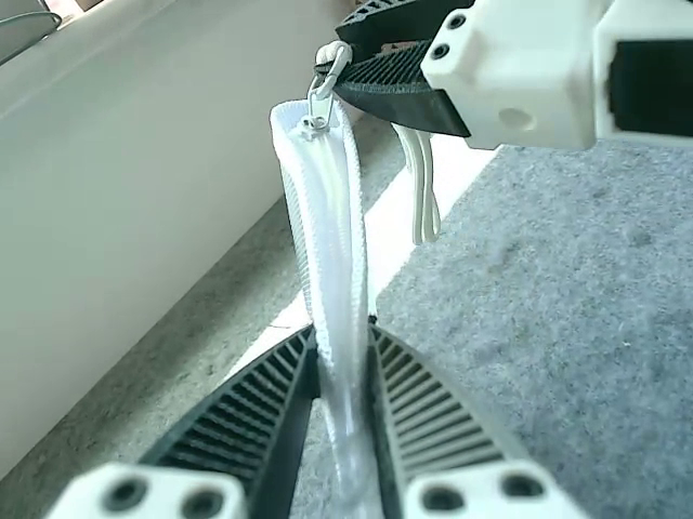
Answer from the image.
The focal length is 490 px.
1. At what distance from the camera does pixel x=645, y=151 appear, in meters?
0.365 meters
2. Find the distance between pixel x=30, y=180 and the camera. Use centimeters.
42.6 centimeters
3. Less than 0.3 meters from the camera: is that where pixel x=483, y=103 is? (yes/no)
yes
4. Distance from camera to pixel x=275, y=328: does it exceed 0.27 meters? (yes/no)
yes
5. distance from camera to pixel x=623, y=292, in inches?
11.6 inches
